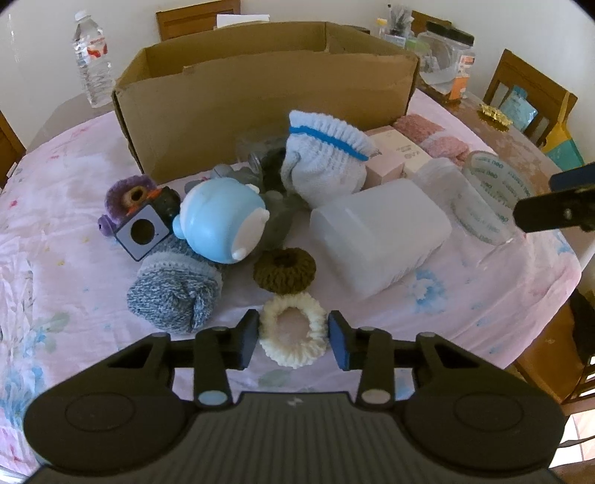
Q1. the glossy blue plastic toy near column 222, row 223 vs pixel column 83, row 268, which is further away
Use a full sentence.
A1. Checking the glossy blue plastic toy near column 222, row 223 against pixel column 83, row 268, the farther from the camera turns out to be pixel column 83, row 268.

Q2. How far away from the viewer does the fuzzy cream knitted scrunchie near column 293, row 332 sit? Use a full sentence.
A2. The fuzzy cream knitted scrunchie near column 293, row 332 sits 14.8 centimetres from the camera.

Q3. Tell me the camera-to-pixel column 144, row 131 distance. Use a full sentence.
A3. The distance between the lens and pixel column 144, row 131 is 19.3 centimetres.

